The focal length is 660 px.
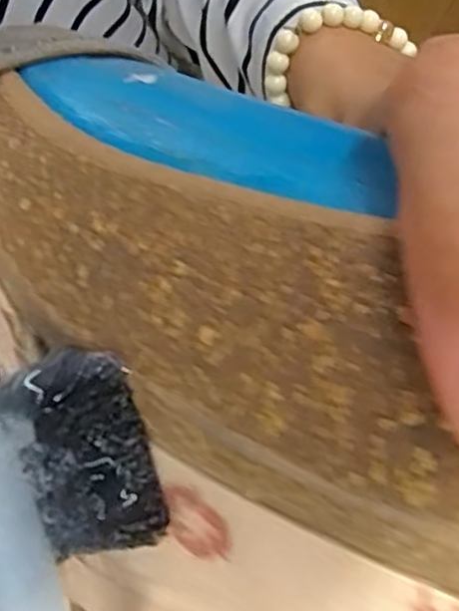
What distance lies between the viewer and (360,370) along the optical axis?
0.232ft

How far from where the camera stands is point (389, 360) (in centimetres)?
6.9

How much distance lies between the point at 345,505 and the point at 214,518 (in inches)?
0.72

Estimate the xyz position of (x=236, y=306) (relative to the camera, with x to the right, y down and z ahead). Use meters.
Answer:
(0.001, 0.000, 0.077)

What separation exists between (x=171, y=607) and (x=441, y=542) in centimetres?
4.5

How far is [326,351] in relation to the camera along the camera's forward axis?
0.238 feet

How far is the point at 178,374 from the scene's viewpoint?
7.9 cm

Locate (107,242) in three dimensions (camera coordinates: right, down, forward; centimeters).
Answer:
(-1.4, -0.8, 8.4)

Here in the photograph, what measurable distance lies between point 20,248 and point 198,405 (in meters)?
0.03

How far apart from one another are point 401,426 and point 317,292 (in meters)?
0.02

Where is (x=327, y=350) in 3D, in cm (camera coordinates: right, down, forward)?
(1.1, 0.5, 7.3)

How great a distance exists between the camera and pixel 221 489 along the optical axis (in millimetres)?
80

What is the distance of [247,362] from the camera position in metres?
0.08

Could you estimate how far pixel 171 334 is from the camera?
8.0 cm

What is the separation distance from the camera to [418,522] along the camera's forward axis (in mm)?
66

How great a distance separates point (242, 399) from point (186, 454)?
0.01m

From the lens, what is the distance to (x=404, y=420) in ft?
0.22
